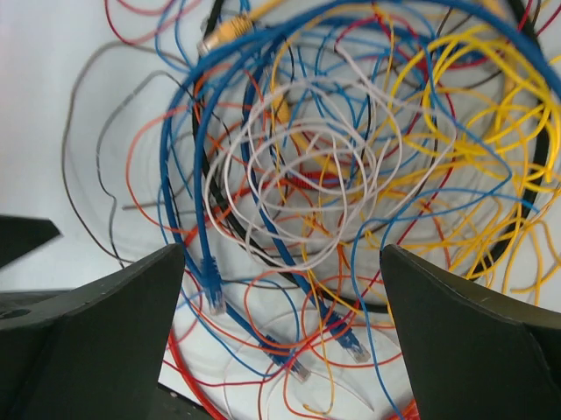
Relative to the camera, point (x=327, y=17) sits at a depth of 0.234 metres.
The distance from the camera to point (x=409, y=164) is 0.230 metres.
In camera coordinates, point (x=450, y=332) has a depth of 0.088 metres.
